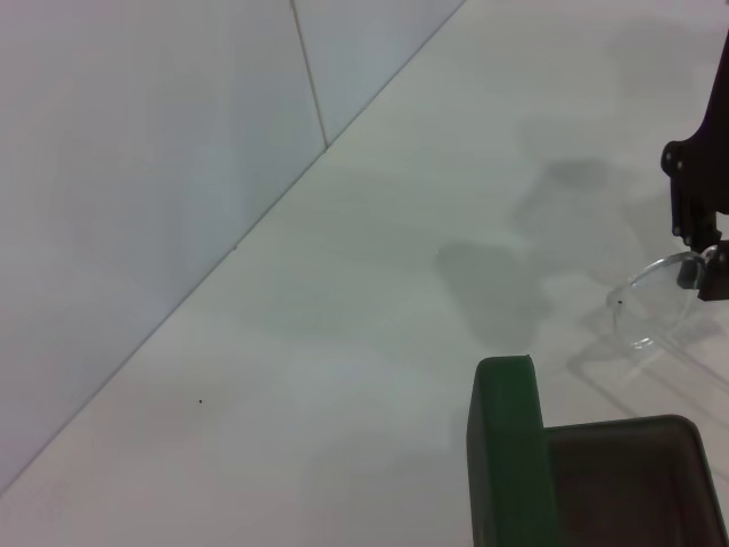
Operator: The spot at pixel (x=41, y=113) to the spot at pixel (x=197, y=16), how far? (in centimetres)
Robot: 13.3 centimetres
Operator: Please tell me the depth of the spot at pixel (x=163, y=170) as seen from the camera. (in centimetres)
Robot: I'd say 44.7 centimetres.
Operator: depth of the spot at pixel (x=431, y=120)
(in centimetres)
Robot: Maybe 61.9 centimetres.
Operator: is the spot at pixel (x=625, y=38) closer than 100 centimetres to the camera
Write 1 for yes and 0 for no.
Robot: 1
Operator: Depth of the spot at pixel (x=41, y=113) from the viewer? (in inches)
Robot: I'd estimate 14.3 inches.
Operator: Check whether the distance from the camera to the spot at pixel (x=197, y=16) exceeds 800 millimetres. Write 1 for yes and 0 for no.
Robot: 0
